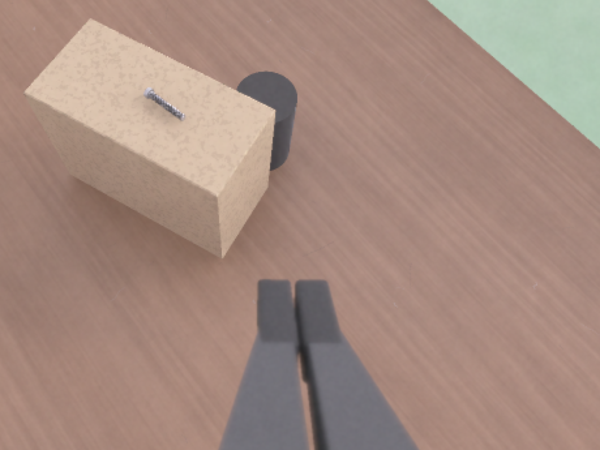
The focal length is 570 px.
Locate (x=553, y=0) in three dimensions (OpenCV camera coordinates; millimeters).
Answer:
(325, -289, 761)

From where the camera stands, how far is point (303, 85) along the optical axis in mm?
443

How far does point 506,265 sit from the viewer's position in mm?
400

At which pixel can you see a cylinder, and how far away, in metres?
(279, 99), 0.360 metres

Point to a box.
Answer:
(150,144)

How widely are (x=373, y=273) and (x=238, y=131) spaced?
142mm

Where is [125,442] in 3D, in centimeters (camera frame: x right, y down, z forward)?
(-10.3, 12.9, 33.1)

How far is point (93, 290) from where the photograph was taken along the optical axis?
364 mm

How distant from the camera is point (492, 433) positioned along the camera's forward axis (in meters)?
0.36

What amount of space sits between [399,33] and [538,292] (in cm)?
22.9

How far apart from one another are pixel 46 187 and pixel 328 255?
203 mm

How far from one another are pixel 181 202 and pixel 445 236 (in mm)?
187

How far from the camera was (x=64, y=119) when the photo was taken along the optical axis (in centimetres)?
30.8

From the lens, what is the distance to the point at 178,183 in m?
0.30

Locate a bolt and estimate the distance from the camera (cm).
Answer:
(163, 103), 30.5 cm

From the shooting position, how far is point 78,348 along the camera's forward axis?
1.145 ft

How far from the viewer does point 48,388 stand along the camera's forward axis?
0.34 m
